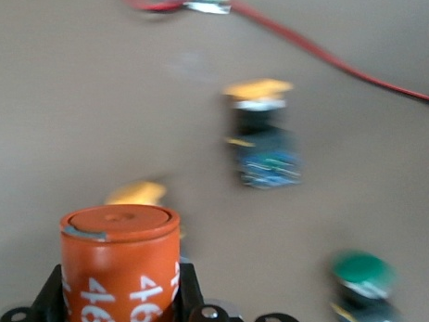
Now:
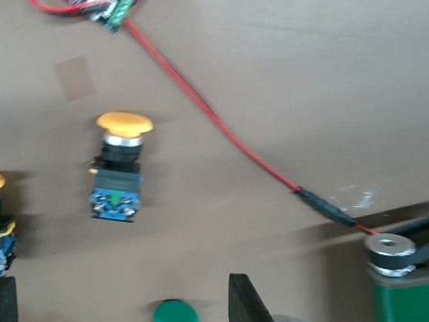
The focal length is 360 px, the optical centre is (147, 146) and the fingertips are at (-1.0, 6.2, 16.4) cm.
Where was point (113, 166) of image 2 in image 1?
[255, 131]
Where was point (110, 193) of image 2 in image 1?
[263, 159]
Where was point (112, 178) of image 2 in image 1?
[260, 144]
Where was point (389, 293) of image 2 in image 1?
out of view
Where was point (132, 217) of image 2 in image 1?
[290, 176]
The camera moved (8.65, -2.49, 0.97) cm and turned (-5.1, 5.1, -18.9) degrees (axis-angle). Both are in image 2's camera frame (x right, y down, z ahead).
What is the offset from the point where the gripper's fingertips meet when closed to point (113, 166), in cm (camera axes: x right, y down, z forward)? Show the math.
Match in image 1: (255, 131)
Lens distortion: small
With the camera's turn undone = (255, 131) rotated by (5.1, -5.1, 18.9) degrees = (226, 130)
Parallax in x = 226 − 113 = 113 px
Pixels from centre = 226 − 147 = 79 px
Depth = (focal length × move right − pixels from centre × move ahead) / parallax = (360 × 8.65 − 79 × 0.97) / 113 = (3114 − 76.63) / 113 = 3037.37 / 113 = 26.9 cm
Right of the camera = (x − centre x) × depth / focal length = (113 − 147) × 26.9 / 360 = -2.5 cm
Down from the camera = (y − centre y) × depth / focal length = (166 − 146) × 26.9 / 360 = 1.5 cm
Offset = (right, down, depth) − fingertips = (-2.5, 1.5, 26.9) − (-1.0, 6.2, 16.4) = (-1.5, -4.7, 10.5) cm
Would closing now pinch that exact spot? no
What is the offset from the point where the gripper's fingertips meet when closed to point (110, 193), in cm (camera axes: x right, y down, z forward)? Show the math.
Match in image 1: (263, 159)
Lens distortion: small
With the camera's turn undone = (263, 159) rotated by (5.1, -5.1, 18.9) degrees = (224, 158)
Parallax in x = 224 − 110 = 114 px
Pixels from centre = 224 − 147 = 77 px
Depth = (focal length × move right − pixels from centre × move ahead) / parallax = (360 × 8.65 − 77 × 0.97) / 114 = (3114 − 74.69) / 114 = 3039.31 / 114 = 26.7 cm
Right of the camera = (x − centre x) × depth / focal length = (110 − 147) × 26.7 / 360 = -2.7 cm
Down from the camera = (y − centre y) × depth / focal length = (193 − 146) × 26.7 / 360 = 3.5 cm
Offset = (right, down, depth) − fingertips = (-2.7, 3.5, 26.7) − (-1.0, 6.2, 16.4) = (-1.7, -2.7, 10.3) cm
Would closing now pinch that exact spot? no
